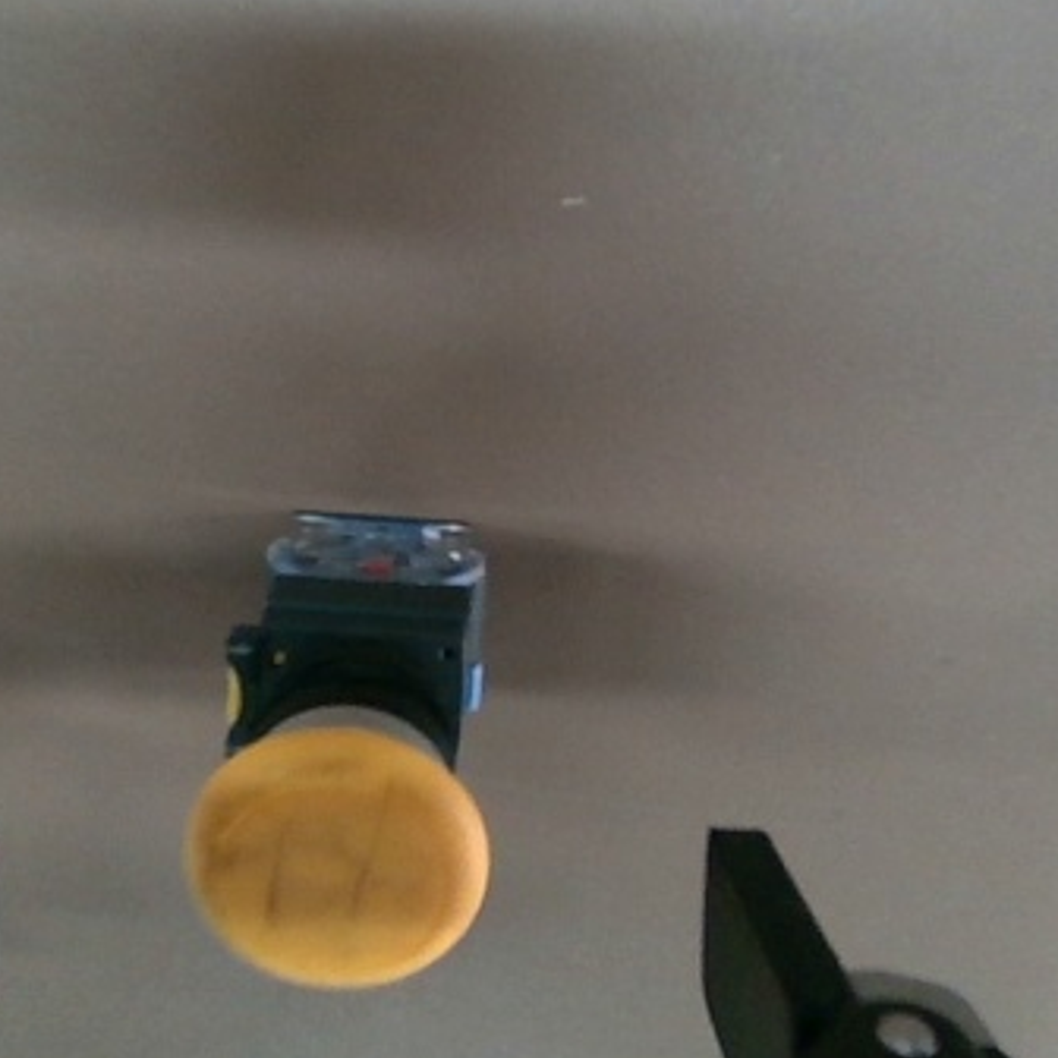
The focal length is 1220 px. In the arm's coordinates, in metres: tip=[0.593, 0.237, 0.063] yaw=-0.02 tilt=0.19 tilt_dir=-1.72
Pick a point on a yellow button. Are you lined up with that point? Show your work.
Yellow button: at (338, 848)
Where the gripper would land: (359, 860)
Error right in the image: about -0.001 m
Error up in the image: about 0.009 m
Image right, in the arm's axes = (cos(yaw), sin(yaw)) = (cos(-0.02), sin(-0.02)) = (1.000, -0.020)
Image up, in the arm's axes = (-sin(yaw), cos(yaw)) = (0.020, 1.000)
Move = error right * image right + error up * image up = -0.001 * (1.000, -0.020) + 0.009 * (0.020, 1.000) = (-0.001, 0.009) m
Target = tip + move = (0.593, 0.237) + (-0.001, 0.009) = (0.592, 0.246) m
Distance to move = sqrt((-0.001)^2 + 0.009^2) = 0.009 m
Lined up (within 0.02 m)? 0.009 < 0.02, so yes
